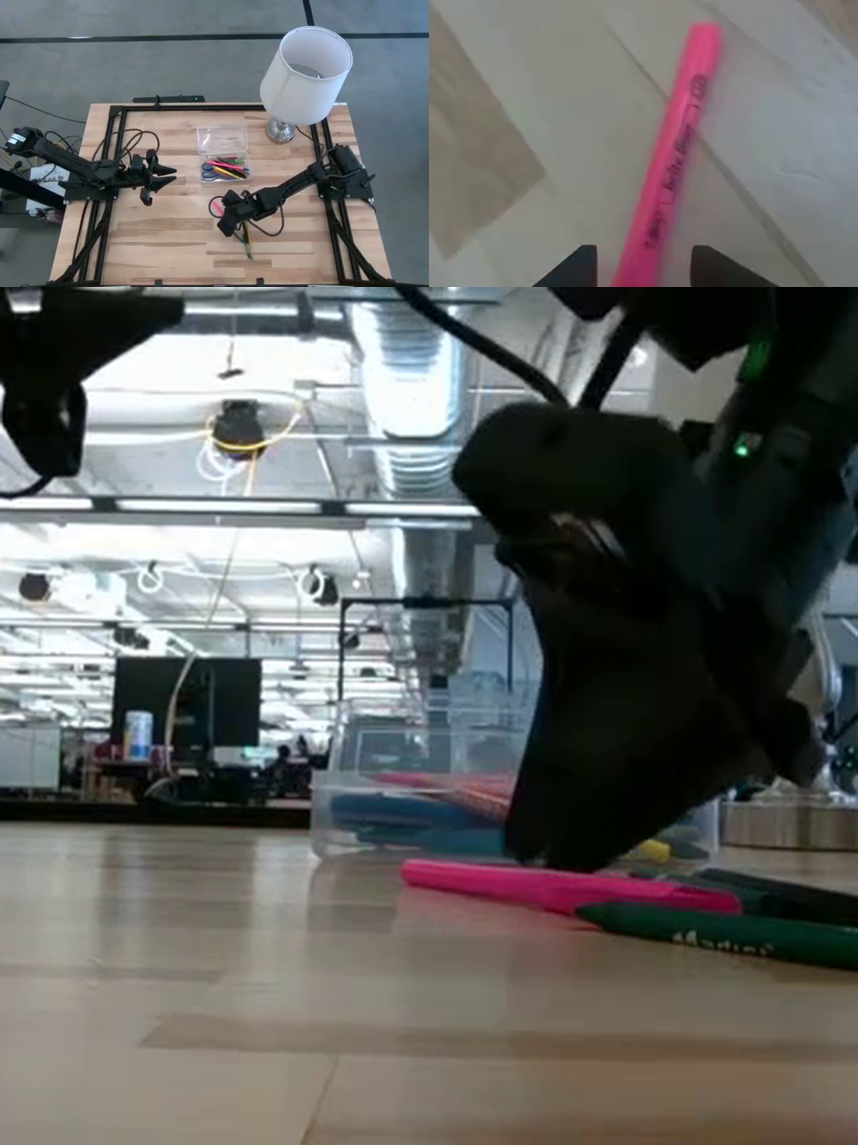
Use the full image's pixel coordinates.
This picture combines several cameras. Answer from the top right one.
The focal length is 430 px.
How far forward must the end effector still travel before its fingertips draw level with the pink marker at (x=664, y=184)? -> 17 millimetres
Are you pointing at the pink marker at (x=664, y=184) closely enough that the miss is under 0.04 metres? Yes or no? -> yes
